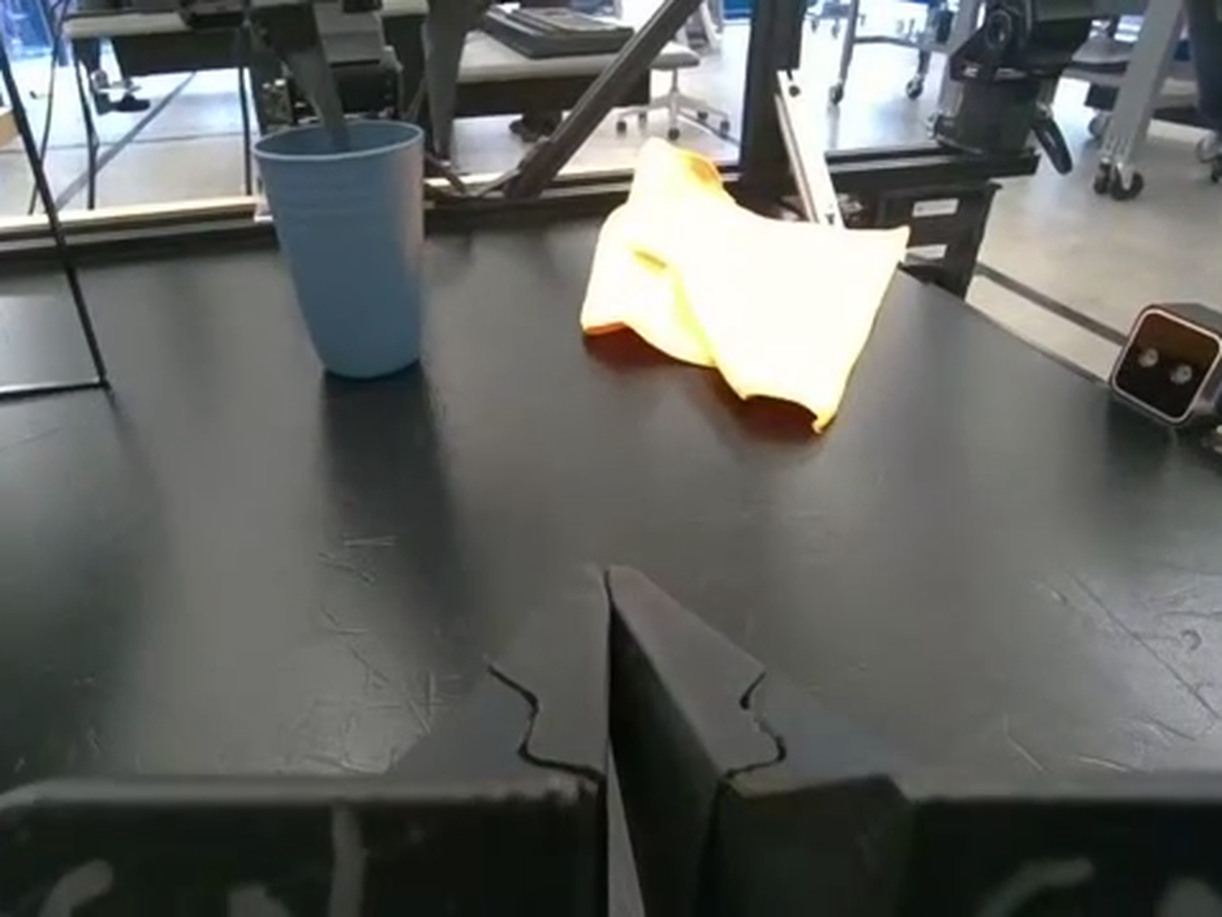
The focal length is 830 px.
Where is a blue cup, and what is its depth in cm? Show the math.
Location: (344, 192)
Opposite edges: (283, 249), (421, 249)
Size in pixels = 421 - 283 = 138 px
Real size ≈ 7.0 cm
Distance from the camera = focal length · real size / size in pixels = 830 · 7.0 / 138 = 42.1 cm
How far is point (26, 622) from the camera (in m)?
0.305
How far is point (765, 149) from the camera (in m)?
0.708
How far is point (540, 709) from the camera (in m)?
0.067
